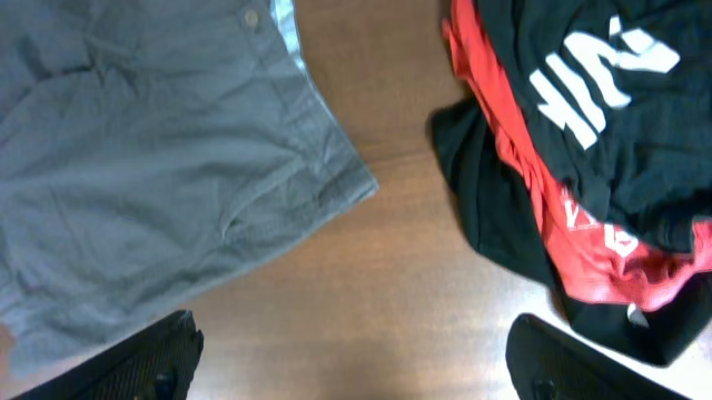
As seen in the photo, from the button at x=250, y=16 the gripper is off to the right.
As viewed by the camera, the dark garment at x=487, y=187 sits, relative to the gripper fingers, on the right.
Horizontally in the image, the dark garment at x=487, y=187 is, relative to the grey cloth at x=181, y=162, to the right.
